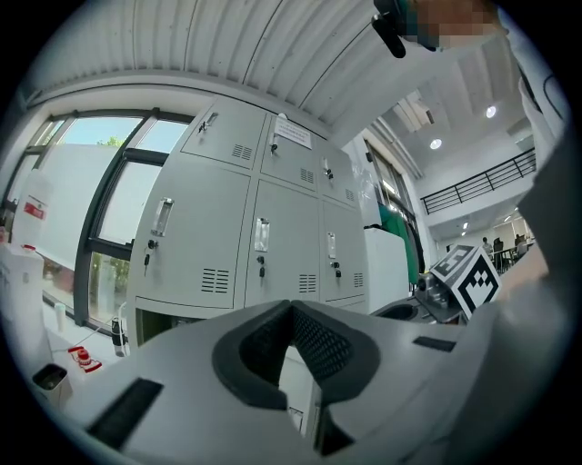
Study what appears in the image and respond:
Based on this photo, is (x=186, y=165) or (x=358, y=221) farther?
(x=358, y=221)

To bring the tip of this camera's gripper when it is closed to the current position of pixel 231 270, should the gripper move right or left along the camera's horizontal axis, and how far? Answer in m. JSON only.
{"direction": "left", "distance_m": 0.164}

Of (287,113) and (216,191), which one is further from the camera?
(287,113)

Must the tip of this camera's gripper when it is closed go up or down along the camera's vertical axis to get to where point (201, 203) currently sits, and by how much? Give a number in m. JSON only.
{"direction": "up", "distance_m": 0.129}

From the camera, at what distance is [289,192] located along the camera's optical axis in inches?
20.03

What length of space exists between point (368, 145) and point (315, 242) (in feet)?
14.918

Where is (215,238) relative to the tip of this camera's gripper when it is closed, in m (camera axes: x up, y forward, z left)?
(0.031, 0.239, 0.208)

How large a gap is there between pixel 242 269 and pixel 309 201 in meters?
0.362

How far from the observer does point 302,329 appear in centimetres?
7.9

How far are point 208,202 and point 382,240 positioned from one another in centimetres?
81.3

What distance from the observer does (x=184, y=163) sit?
1.135 feet

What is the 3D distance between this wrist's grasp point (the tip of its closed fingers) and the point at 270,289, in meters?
0.307

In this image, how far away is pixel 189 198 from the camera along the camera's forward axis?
0.337 m

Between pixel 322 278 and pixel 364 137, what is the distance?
4594mm

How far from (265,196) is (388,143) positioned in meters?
5.262

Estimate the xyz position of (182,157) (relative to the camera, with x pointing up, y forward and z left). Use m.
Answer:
(0.236, 0.346, 0.345)

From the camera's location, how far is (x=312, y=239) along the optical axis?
0.504 meters

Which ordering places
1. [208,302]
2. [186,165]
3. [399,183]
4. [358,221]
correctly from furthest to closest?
[399,183] > [358,221] > [186,165] > [208,302]

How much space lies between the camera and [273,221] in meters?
0.446

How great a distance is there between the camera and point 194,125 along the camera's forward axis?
0.385 metres

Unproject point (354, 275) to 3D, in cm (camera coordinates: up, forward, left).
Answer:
(-20.5, 56.6, -29.2)

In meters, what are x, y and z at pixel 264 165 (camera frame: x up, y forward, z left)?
(0.245, 0.487, 0.094)

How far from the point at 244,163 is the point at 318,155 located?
421 millimetres

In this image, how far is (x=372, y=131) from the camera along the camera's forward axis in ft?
10.302

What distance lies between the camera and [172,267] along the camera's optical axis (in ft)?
0.906

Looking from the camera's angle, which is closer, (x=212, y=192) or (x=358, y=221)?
(x=212, y=192)

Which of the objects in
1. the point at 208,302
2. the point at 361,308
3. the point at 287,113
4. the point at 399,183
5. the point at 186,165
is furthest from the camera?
the point at 399,183
